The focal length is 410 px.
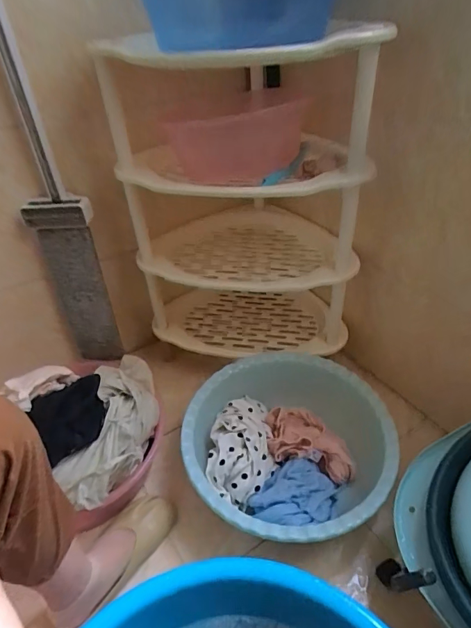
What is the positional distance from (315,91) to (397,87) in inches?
6.50

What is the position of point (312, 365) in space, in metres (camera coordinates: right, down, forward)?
(0.163, 0.110, 0.873)

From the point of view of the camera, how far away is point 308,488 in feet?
2.34

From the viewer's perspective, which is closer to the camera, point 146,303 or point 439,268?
point 439,268

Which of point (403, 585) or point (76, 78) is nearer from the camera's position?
point (403, 585)

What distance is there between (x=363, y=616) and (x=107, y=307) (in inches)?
28.50

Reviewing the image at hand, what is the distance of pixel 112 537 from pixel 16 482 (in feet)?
1.24

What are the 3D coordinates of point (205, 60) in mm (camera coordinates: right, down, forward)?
(-44, -382, 617)

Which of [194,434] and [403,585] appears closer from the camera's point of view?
[403,585]

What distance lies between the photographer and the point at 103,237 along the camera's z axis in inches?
36.50

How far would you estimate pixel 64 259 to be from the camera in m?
0.84

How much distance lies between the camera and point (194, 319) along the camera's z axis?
1.09 meters

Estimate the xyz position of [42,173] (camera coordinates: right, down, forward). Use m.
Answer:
(-0.357, -0.260, 0.756)

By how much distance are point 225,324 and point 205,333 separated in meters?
0.06

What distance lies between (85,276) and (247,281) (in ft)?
1.13

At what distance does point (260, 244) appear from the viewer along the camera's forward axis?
98.9 centimetres

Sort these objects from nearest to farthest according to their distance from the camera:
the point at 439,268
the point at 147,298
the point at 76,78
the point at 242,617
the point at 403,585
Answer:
1. the point at 403,585
2. the point at 242,617
3. the point at 76,78
4. the point at 439,268
5. the point at 147,298

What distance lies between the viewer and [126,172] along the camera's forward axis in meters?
0.76

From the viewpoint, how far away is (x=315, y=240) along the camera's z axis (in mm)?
961

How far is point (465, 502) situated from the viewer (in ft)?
1.78

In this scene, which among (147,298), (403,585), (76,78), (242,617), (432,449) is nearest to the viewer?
(403,585)

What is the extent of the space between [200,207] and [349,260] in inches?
16.38

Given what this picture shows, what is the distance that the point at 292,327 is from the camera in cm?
103.8
